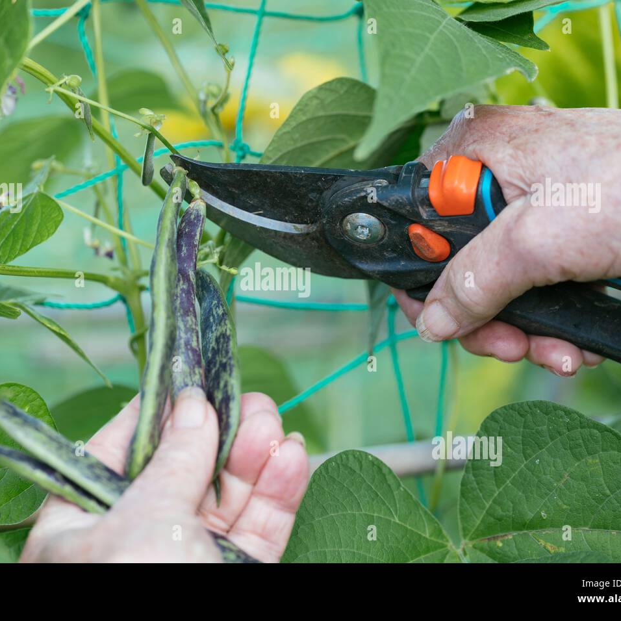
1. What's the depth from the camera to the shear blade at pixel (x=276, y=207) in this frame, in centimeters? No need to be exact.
The depth is 40 cm.
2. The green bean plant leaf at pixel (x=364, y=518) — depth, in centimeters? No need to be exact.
Around 40 cm.
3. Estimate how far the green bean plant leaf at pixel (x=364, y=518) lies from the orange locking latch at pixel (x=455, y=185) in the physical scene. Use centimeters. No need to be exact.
I get 12 cm.
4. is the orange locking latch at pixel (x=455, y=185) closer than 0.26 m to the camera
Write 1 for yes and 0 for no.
0
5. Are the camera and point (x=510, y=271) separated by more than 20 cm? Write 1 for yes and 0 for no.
1
